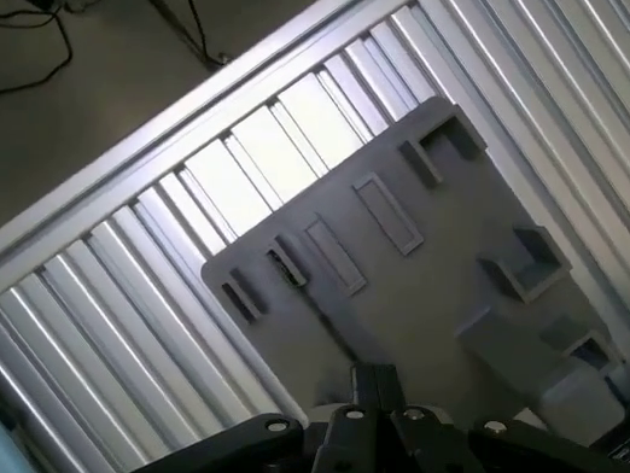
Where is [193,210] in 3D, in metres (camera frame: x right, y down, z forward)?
(-0.084, -0.018, 0.335)

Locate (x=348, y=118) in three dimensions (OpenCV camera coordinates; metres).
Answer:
(0.023, -0.082, 0.331)

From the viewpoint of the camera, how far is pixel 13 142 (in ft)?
3.910

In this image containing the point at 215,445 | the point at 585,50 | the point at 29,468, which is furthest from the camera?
the point at 585,50

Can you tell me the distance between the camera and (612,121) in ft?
1.073

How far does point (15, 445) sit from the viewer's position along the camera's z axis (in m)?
0.304

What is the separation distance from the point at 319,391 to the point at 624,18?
1.123 ft

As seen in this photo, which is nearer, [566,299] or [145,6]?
[566,299]

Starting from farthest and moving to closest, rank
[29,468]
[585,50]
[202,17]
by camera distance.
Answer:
[202,17] > [585,50] > [29,468]

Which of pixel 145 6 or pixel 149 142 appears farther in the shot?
pixel 145 6

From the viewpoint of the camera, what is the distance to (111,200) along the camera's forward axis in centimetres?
33.5

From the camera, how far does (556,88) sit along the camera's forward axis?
327 millimetres

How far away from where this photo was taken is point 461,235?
0.324 meters

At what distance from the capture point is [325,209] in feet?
1.064

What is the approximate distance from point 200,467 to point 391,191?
0.258 m

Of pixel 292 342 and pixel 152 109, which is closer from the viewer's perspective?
pixel 292 342

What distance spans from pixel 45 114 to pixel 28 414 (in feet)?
3.463

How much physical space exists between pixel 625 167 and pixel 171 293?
33.6cm

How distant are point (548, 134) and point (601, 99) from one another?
46mm

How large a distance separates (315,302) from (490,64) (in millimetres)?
208

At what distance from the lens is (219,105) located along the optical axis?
335 millimetres

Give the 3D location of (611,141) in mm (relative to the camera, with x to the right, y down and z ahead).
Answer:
(213, -68, 329)

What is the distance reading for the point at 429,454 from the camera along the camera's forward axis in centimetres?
8.7
